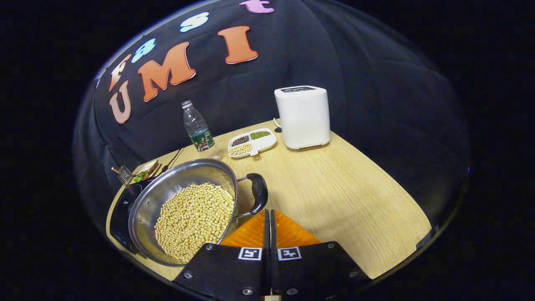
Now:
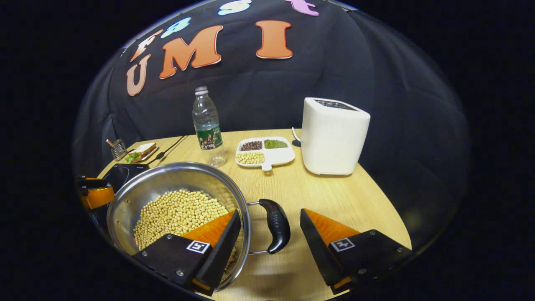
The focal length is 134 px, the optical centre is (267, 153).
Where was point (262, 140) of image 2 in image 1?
[248, 134]
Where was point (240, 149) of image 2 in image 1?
[231, 145]
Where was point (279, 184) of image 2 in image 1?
[267, 164]
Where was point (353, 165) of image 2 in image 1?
[328, 135]
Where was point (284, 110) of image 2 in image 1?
[263, 106]
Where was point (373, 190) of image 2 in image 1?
[353, 153]
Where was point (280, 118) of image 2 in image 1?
[261, 113]
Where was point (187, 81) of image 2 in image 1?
[170, 99]
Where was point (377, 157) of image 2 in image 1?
[360, 126]
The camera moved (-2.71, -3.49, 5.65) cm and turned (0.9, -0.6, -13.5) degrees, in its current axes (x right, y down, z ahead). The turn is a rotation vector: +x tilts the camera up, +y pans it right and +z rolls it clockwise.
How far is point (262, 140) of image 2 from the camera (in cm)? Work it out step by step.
Match in image 1: (248, 134)
Lens distortion: small
Corrected for the turn = (248, 134) rotated by (-0.9, 0.6, 13.5) degrees = (254, 132)
Shift in x = 254 - 262 = -8 px, too small to triangulate
Depth by eye ≈ 41.0 cm
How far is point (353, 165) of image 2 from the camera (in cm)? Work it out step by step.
Match in image 1: (328, 135)
Lens distortion: too large to triangulate
Depth by eye ≈ 23.4 cm
